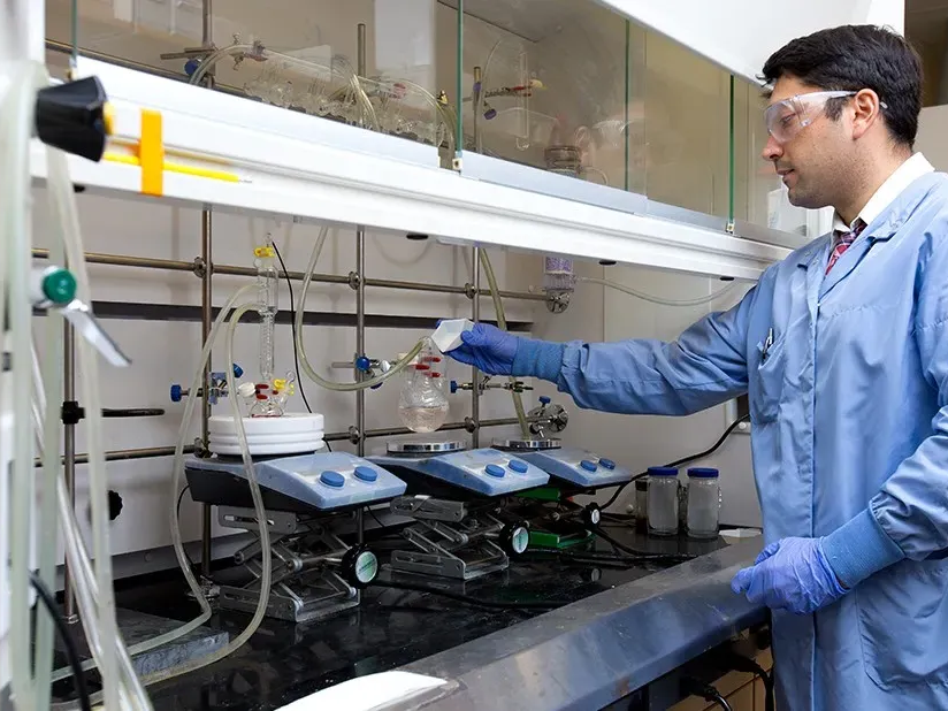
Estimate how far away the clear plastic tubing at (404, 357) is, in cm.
176.4
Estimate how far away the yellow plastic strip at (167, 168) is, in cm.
77.6
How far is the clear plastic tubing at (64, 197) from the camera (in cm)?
58.7
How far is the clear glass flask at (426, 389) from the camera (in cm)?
208.4
